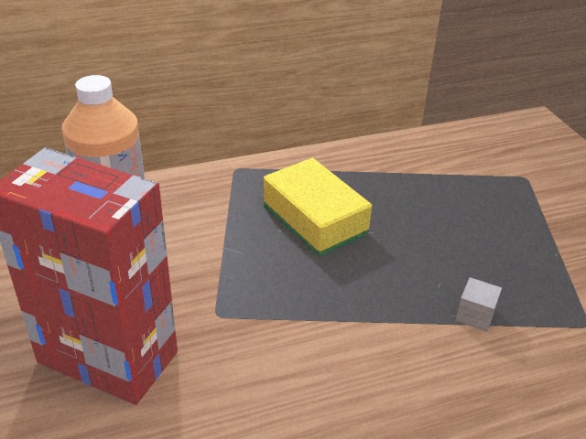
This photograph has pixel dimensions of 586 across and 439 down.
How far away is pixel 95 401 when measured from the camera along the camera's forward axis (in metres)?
0.526

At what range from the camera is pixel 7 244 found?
47.2 cm

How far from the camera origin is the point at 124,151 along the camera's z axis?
2.103ft

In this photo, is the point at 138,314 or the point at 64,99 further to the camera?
the point at 64,99

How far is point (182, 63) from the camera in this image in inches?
40.06

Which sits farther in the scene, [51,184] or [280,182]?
[280,182]

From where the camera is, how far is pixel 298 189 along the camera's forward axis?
2.215 ft

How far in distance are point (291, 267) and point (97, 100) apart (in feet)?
0.743

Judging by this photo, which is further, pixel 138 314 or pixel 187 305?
pixel 187 305

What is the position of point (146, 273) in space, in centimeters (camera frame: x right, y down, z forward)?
(-9.9, 3.7, 47.9)

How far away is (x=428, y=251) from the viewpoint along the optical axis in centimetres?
66.9

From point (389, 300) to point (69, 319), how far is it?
27.0 cm

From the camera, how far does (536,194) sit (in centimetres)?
74.5

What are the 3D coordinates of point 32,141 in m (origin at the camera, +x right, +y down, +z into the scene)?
(-0.372, -0.112, 1.014)

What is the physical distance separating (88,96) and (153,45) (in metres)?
0.395

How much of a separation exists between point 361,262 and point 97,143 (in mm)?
260

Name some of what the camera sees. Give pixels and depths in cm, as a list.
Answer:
- sponge (317, 206): 65.6 cm

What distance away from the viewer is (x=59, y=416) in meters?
0.516
